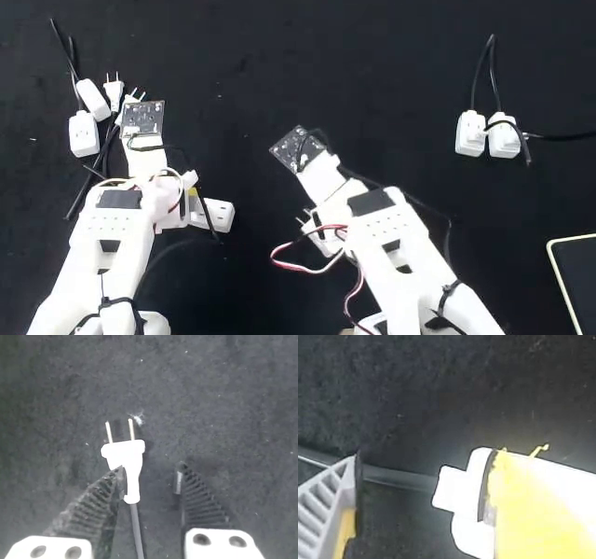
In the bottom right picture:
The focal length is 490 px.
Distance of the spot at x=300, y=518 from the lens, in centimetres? 10.4 cm
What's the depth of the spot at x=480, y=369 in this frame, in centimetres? 14.1 cm
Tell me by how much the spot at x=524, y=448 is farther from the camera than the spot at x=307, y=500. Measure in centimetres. 3.9 cm
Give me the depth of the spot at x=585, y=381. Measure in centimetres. 14.6 cm
